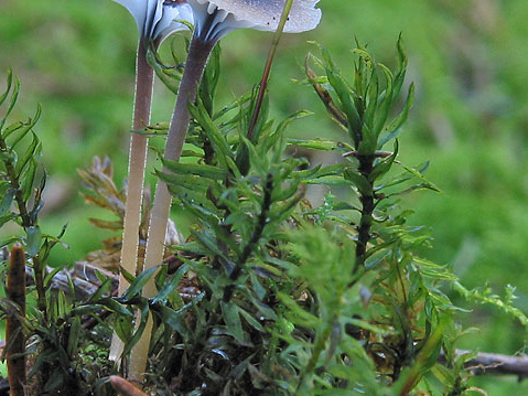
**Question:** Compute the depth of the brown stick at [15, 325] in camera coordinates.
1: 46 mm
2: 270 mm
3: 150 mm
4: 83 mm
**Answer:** 3

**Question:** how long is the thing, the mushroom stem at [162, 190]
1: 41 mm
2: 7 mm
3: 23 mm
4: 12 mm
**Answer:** 1

